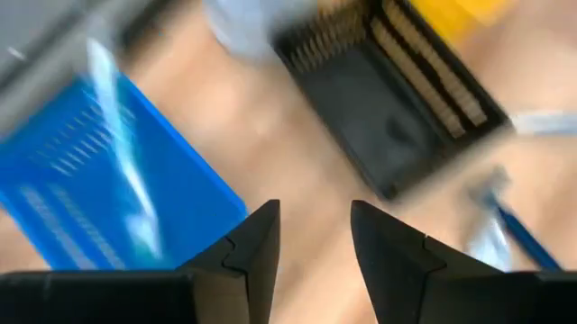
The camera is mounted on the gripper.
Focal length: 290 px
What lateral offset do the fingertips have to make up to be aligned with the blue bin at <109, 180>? Left by 15.9 cm.
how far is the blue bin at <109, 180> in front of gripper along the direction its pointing 12.1 cm.
